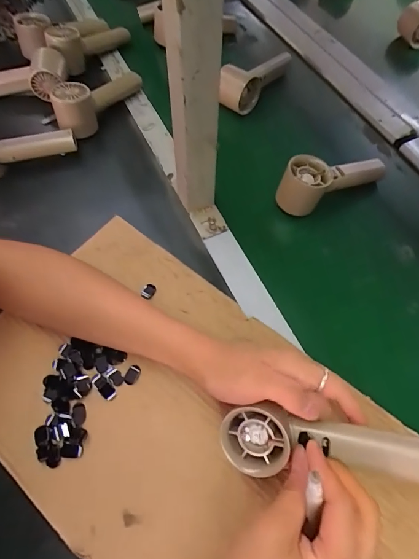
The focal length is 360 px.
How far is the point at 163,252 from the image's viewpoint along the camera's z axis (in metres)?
0.438

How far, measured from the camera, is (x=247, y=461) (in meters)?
0.299

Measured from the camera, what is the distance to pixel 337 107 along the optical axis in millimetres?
583

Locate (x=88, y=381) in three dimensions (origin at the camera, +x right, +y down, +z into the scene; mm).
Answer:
(-124, 104, 365)

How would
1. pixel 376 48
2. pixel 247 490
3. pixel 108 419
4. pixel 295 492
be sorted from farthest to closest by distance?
pixel 376 48 → pixel 108 419 → pixel 247 490 → pixel 295 492

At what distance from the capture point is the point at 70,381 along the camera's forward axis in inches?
14.32

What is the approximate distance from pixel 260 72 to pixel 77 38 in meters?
0.314

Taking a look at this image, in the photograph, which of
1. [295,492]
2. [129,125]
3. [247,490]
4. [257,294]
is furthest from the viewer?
[129,125]

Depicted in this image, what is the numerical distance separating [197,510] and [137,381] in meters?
0.130

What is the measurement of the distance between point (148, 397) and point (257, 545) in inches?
6.58

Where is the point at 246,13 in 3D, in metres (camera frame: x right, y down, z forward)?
(0.078, -0.561, 0.750)

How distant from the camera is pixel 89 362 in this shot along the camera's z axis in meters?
0.375

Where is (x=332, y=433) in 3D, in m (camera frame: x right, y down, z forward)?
(0.097, 0.122, 0.282)

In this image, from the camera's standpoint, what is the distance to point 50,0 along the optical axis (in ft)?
2.509

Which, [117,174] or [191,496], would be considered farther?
[117,174]

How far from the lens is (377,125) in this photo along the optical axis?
56.5 cm

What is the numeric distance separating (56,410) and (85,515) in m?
0.096

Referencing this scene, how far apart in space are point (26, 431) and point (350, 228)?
19.49 inches

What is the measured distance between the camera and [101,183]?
51.0 centimetres

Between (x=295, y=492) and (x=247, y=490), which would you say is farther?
(x=247, y=490)

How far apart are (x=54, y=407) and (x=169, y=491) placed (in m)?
0.137

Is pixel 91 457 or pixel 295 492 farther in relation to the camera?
pixel 91 457

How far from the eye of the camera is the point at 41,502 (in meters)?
0.318
